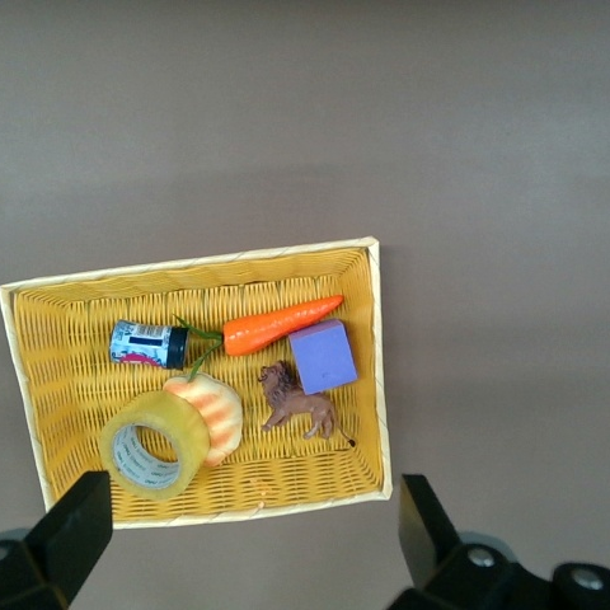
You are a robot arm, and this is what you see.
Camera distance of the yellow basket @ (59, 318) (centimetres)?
Approximately 55.7 cm.

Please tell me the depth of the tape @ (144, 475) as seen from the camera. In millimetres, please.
The depth is 550 mm.

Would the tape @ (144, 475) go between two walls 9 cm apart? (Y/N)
N

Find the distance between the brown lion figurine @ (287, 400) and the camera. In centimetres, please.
Roughly 55.3 cm.

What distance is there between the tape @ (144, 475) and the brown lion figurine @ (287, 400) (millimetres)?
~182 mm

